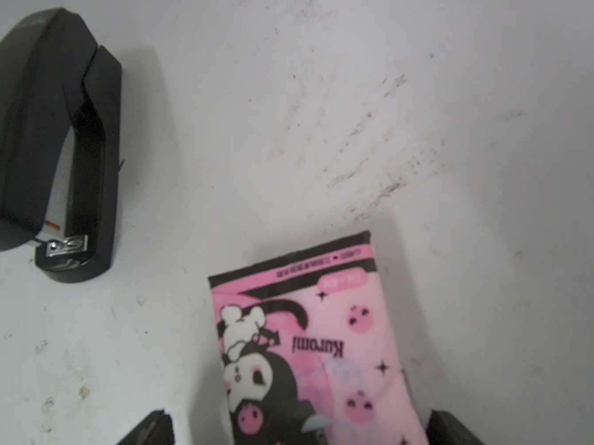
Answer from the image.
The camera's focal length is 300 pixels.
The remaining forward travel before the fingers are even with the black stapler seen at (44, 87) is 5.6 centimeters.
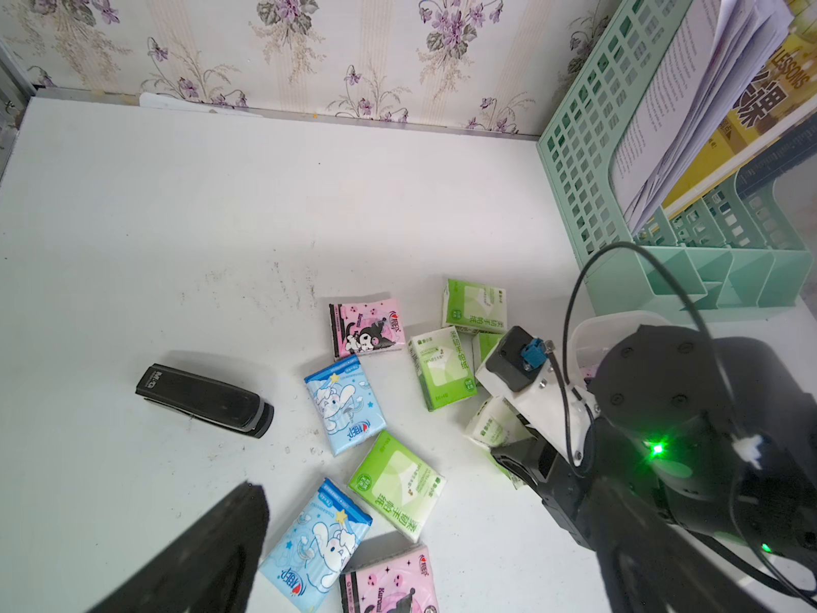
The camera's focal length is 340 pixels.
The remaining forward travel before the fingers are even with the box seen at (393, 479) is 14.4 centimeters.
